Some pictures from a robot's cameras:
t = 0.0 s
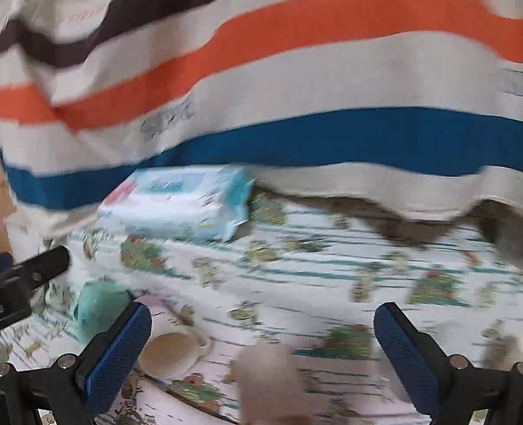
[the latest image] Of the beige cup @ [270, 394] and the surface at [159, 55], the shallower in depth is the beige cup @ [270, 394].
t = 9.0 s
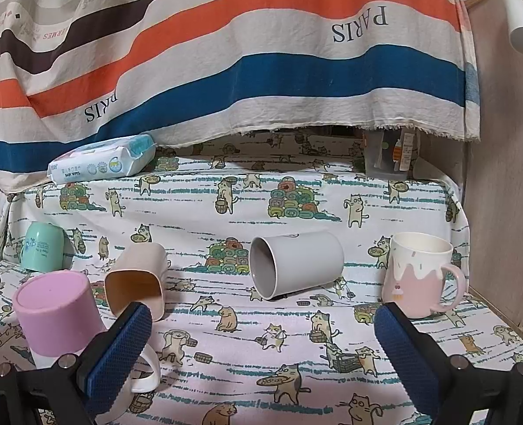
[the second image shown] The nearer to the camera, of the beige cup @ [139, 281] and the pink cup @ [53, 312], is the pink cup.
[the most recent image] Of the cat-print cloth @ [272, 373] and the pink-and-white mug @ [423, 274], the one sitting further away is the pink-and-white mug.
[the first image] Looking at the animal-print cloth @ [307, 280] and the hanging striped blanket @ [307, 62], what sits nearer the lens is the hanging striped blanket.
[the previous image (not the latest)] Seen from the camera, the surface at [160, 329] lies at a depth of 28 centimeters.
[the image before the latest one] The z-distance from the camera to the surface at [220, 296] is 35 centimeters.
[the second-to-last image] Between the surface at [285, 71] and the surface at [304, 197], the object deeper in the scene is the surface at [304, 197].
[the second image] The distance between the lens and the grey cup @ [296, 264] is 32 centimeters.
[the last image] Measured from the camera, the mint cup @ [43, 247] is 36 centimeters away.
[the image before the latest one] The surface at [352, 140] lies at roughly 28 centimeters from the camera.
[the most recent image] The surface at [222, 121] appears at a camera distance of 41 centimeters.
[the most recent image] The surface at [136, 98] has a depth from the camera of 44 centimeters.
